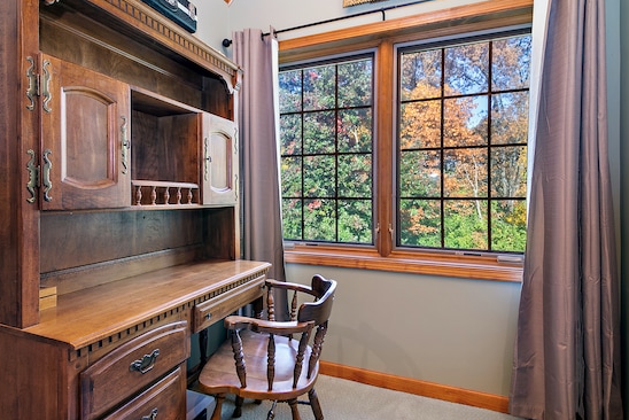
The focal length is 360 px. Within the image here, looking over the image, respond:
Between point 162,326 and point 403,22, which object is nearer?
point 162,326

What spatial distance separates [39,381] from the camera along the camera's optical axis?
38.8 inches

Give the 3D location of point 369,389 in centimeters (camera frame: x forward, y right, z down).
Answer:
(226, 33, 110)

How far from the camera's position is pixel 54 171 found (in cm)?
106

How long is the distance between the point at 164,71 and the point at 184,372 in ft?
4.88

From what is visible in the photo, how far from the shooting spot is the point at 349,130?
2.45m

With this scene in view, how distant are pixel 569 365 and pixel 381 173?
4.44 ft

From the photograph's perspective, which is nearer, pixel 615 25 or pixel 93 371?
pixel 93 371

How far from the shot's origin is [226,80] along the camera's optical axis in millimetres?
2024

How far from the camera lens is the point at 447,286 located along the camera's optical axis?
216cm

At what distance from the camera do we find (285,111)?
2.58m

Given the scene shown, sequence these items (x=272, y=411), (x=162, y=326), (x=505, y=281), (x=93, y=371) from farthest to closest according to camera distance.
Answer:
(x=505, y=281)
(x=272, y=411)
(x=162, y=326)
(x=93, y=371)

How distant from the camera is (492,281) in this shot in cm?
208

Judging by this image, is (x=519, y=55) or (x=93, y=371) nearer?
(x=93, y=371)

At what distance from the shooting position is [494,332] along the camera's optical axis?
6.86ft

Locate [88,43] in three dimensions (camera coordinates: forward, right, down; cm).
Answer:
(150, -96, -71)

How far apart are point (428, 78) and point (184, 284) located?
1.84 m

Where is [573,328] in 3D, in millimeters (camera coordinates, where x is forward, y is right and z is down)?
(1787, 1212, 558)

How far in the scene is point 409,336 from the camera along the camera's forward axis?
2.24 m

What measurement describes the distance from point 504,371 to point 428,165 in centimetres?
123

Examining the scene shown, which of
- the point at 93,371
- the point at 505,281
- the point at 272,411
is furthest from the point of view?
the point at 505,281

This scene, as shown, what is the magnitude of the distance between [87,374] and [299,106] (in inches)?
79.8

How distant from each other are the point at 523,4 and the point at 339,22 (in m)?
1.00
